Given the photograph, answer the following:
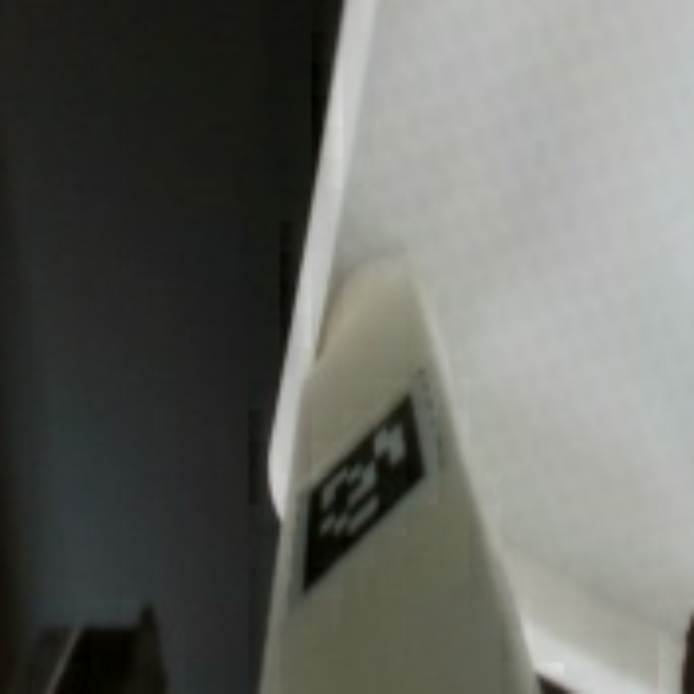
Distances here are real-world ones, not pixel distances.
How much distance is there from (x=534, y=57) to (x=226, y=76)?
0.269 feet

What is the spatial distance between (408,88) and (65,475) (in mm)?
116

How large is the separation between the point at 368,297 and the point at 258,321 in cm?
3.6

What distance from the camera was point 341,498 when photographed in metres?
0.10

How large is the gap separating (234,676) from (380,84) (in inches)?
4.33

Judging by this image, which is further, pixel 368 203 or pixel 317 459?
pixel 368 203

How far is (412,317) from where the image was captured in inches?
5.30

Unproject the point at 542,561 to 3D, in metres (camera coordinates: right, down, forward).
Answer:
(0.059, 0.037, 0.187)

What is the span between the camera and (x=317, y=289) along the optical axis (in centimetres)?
14.7

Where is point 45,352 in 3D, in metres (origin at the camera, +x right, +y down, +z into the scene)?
(-0.084, 0.001, 0.179)

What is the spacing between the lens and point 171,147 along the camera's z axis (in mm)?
170

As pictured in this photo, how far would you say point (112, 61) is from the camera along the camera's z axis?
16.6cm

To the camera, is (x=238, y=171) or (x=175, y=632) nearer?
(x=238, y=171)

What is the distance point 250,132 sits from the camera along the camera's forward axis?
0.17 meters

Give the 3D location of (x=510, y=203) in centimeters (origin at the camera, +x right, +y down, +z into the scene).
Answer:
(4.5, -2.2, 17.0)

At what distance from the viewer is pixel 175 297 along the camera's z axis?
0.578 ft

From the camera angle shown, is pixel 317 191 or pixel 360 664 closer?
pixel 360 664

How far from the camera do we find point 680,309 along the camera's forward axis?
17.5 cm

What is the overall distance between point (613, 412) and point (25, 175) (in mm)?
168

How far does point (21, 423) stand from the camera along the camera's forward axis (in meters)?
0.18

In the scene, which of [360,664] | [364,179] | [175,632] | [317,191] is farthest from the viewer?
[175,632]

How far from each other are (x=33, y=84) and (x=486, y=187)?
0.12 meters

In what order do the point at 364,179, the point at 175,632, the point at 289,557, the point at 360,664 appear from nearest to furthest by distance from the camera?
the point at 360,664 → the point at 289,557 → the point at 364,179 → the point at 175,632
